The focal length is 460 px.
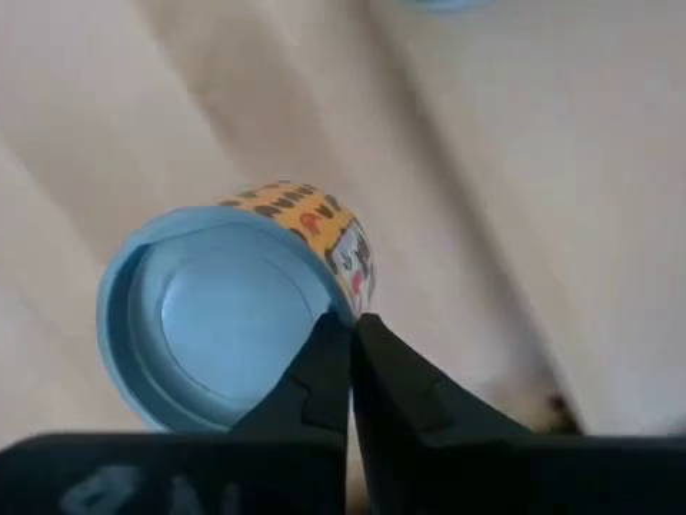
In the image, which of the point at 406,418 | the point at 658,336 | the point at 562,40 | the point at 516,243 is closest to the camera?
the point at 406,418

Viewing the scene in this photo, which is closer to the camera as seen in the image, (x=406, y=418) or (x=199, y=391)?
(x=406, y=418)

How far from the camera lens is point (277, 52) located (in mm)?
216

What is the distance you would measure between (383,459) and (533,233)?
6.28 inches

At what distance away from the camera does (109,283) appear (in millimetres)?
110

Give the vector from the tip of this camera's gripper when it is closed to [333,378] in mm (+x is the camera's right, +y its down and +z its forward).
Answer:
(-2, 0, -39)

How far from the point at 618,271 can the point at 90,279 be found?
0.262 meters

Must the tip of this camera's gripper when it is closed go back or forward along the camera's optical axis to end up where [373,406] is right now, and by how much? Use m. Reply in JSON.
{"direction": "back", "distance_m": 0.029}

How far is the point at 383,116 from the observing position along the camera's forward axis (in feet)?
0.756

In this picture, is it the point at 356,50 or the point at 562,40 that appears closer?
the point at 562,40

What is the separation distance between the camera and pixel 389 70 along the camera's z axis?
0.224 metres

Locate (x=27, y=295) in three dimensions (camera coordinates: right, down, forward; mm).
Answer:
(-174, 21, 239)

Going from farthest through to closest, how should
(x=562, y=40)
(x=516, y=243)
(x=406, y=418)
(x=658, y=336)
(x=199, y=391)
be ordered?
(x=658, y=336) → (x=516, y=243) → (x=562, y=40) → (x=199, y=391) → (x=406, y=418)

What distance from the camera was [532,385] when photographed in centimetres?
28.7

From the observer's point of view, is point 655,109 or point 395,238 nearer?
point 655,109

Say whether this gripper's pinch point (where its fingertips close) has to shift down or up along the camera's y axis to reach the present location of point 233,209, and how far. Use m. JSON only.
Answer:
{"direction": "up", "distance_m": 0.029}

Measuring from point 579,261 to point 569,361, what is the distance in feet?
0.167

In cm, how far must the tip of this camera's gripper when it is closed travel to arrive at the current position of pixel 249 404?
3.6

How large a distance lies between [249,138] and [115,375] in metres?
0.145

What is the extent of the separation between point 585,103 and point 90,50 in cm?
22.0

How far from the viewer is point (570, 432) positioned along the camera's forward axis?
0.962 ft

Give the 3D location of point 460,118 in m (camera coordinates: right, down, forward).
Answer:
(0.047, -0.056, 0.192)

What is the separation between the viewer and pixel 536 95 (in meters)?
0.193

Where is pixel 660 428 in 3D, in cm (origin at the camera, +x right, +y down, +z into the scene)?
(16.1, 8.7, 25.1)

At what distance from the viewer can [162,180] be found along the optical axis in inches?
8.99

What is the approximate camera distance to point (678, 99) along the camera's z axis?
0.655 feet

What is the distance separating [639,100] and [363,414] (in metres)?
0.185
